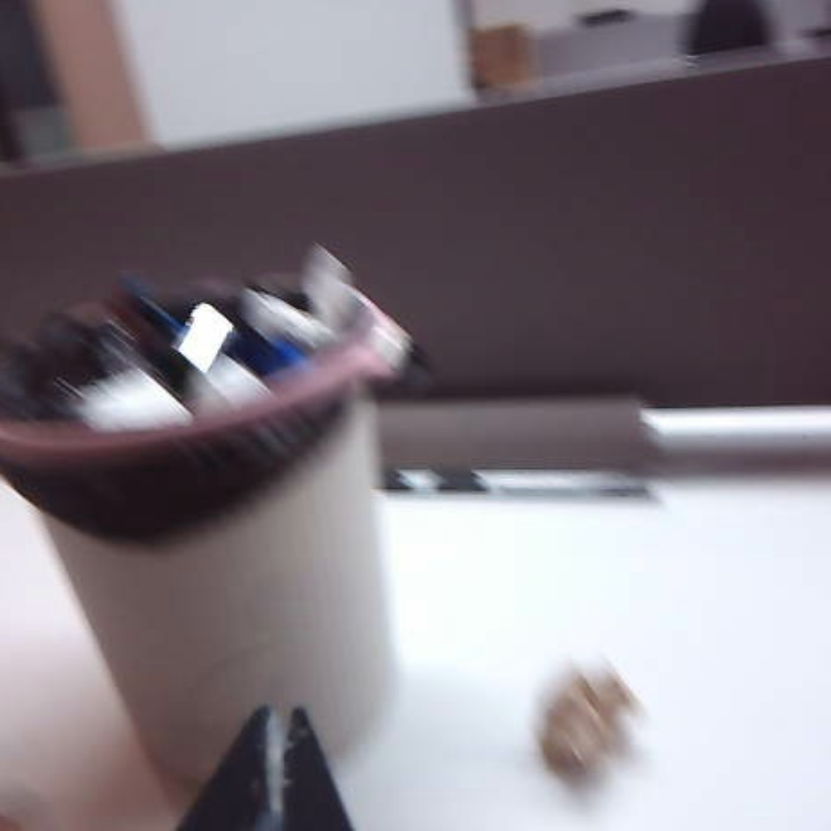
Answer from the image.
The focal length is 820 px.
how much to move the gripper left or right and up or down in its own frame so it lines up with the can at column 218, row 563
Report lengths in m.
left: 0.066 metres, down: 0.216 metres
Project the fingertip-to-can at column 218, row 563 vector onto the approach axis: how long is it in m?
0.255 metres
